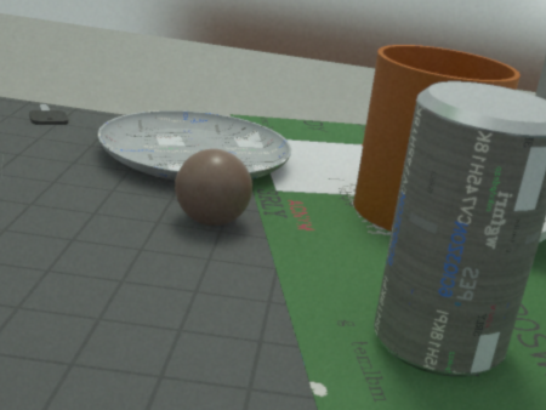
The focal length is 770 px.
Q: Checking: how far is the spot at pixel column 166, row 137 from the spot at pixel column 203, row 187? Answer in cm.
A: Approximately 16.6cm.
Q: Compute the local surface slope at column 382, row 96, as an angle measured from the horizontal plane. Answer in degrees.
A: Approximately 90°.
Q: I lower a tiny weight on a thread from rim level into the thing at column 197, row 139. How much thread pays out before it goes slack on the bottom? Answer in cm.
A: Approximately 1.1cm.
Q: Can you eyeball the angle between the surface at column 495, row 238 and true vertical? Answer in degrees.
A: Approximately 0°.
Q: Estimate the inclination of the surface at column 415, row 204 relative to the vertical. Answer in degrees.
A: Approximately 0°.
